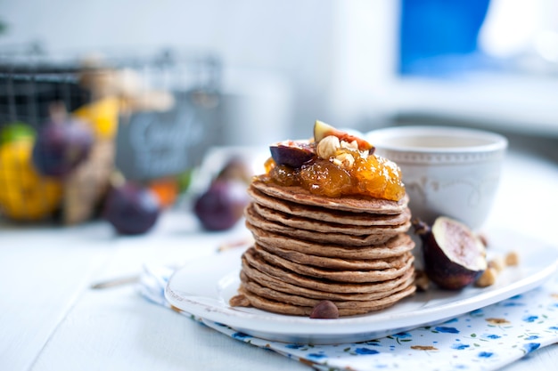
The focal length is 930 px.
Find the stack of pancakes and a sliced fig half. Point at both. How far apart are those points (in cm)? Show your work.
Stack of pancakes: pixel (324, 252), depth ~ 52.6 cm
Sliced fig half: pixel (451, 253), depth ~ 59.1 cm
Gap across the image ~ 8.4 cm
Depth gap = 59.1 - 52.6 = 6.5 cm
Distance = sqrt(gap across the image**2 + depth gap**2) = sqrt(8.4**2 + 6.5**2) = 10.6 cm
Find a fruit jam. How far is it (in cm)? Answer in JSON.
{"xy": [343, 177], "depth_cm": 53.4}
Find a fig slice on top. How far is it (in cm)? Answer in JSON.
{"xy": [340, 134], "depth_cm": 56.9}
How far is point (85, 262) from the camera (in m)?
0.706
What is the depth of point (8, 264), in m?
0.693
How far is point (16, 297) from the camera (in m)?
0.621
